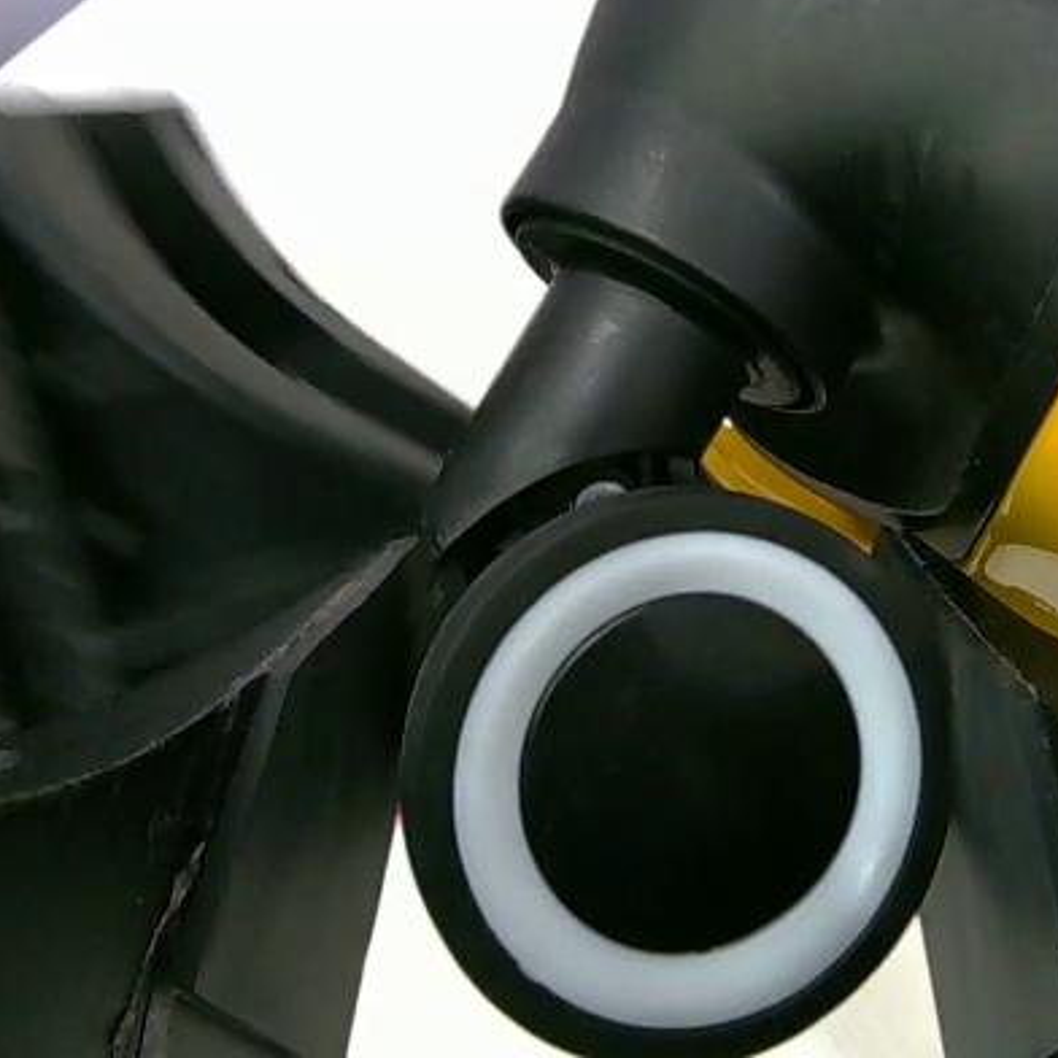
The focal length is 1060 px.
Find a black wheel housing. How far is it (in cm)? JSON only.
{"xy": [902, 168], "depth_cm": 11.2}
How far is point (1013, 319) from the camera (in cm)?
11.2
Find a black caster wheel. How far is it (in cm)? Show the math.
Location: (673, 775)
Endpoints: (403, 773), (943, 773)
Apparent span = 943 − 403 = 540 px
Physical span ≈ 4.9 cm
Depth = focal length × physical span ÷ apparent span = 1060 × 4.9 ÷ 540 = 9.6 cm
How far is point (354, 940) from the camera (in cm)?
11.2
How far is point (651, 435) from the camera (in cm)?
11.8
